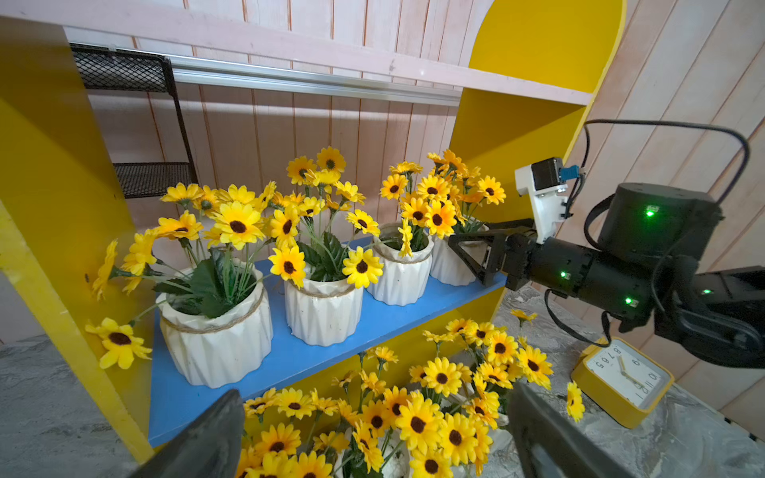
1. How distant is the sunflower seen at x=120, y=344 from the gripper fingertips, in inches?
About 7.0 inches.
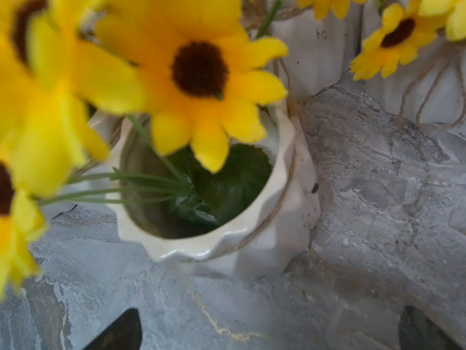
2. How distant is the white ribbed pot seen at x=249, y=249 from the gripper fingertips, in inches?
About 1.0 inches.
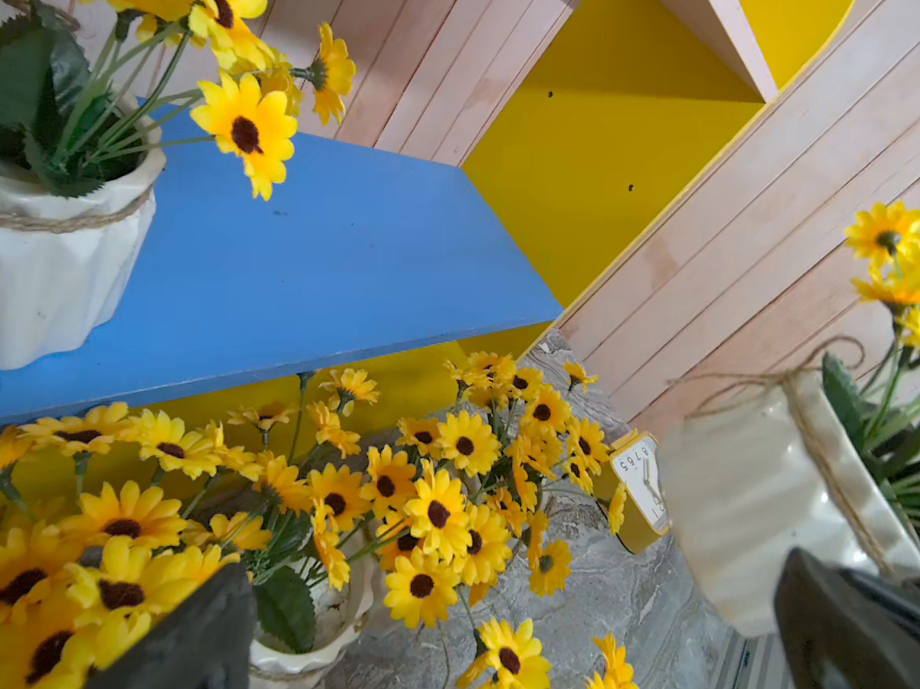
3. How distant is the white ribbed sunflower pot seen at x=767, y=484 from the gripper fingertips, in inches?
About 7.0 inches.
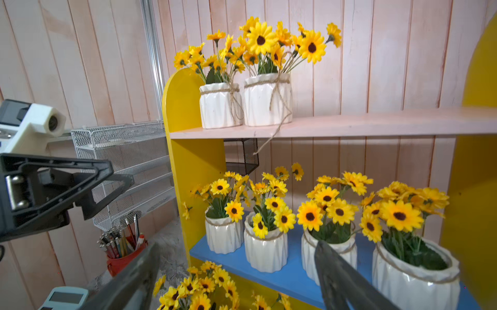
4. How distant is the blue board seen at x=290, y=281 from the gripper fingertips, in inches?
About 12.1 inches.
